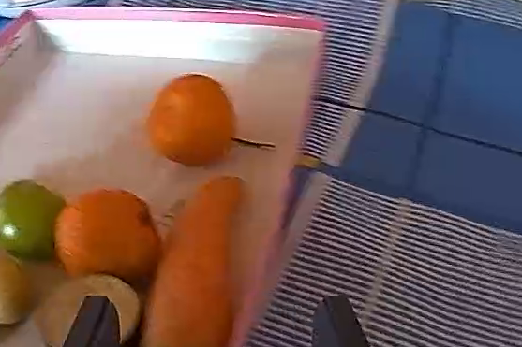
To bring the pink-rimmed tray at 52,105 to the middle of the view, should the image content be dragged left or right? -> right
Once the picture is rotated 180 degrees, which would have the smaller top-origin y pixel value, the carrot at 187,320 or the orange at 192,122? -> the carrot
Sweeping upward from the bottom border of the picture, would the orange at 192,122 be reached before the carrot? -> no
